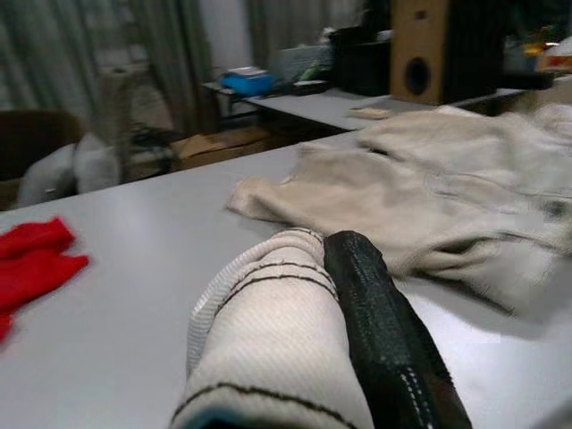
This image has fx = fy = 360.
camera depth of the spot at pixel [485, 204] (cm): 38.9
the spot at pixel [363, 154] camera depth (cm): 53.4
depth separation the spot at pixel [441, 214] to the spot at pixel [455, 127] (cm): 11.8
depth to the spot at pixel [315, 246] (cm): 8.8
